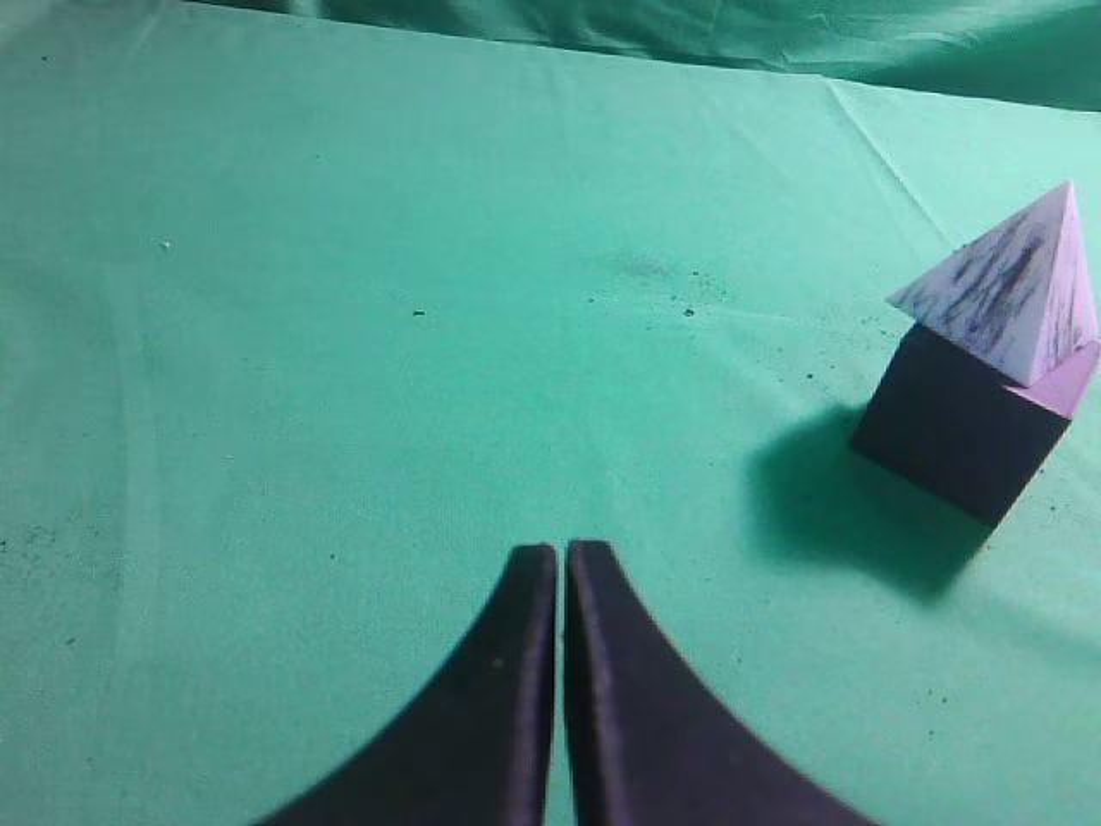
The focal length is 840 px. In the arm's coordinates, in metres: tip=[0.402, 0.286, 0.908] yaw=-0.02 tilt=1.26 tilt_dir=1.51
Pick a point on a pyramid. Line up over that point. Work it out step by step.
Pyramid: at (1012, 293)
Spot straight below the gripper: below the picture
Gap right in the picture ≈ 0.165 m
Gap up in the picture ≈ 0.181 m
Picture right, in the arm's axes = (cos(yaw), sin(yaw)) = (cos(-0.02), sin(-0.02)) = (1.000, -0.020)
Picture up, in the arm's axes = (-sin(yaw), cos(yaw)) = (0.020, 1.000)
Move = gap right × picture right + gap up × picture up = 0.165 × (1.000, -0.020) + 0.181 × (0.020, 1.000) = (0.169, 0.178) m
New position = tip + move = (0.402, 0.286) + (0.169, 0.178) = (0.571, 0.464) m
Distance to move = √(0.169² + 0.178²) = 0.245 m
Already lined up (within 0.02 m)? 0.245 ≥ 0.02, so no
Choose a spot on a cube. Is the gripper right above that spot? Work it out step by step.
Cube: at (957, 422)
Spot straight below the gripper: below the picture
Gap right in the picture ≈ 0.159 m
Gap up in the picture ≈ 0.162 m
Picture right, in the arm's axes = (cos(yaw), sin(yaw)) = (cos(-0.02), sin(-0.02)) = (1.000, -0.020)
Picture up, in the arm's axes = (-sin(yaw), cos(yaw)) = (0.020, 1.000)
Move = gap right × picture right + gap up × picture up = 0.159 × (1.000, -0.020) + 0.162 × (0.020, 1.000) = (0.162, 0.159) m
New position = tip + move = (0.402, 0.286) + (0.162, 0.159) = (0.564, 0.445) m
Distance to move = √(0.162² + 0.159²) = 0.227 m
Lined up (within 0.02 m)? 0.227 ≥ 0.02, so no
